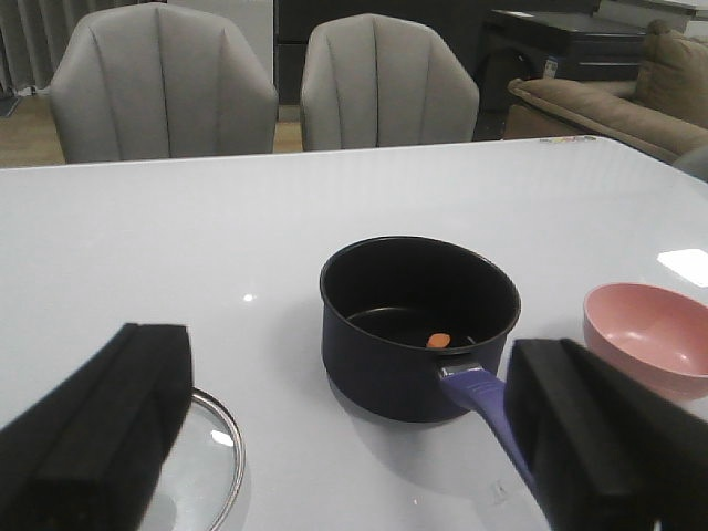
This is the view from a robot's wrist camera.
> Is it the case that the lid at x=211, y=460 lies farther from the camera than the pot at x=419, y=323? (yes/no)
no
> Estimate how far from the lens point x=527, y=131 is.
187.5 cm
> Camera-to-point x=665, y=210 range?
84.6 cm
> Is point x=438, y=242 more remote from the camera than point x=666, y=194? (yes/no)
no
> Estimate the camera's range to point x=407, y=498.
38.7 cm
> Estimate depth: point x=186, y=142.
134.1 cm
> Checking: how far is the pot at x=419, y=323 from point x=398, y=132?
98.9 cm
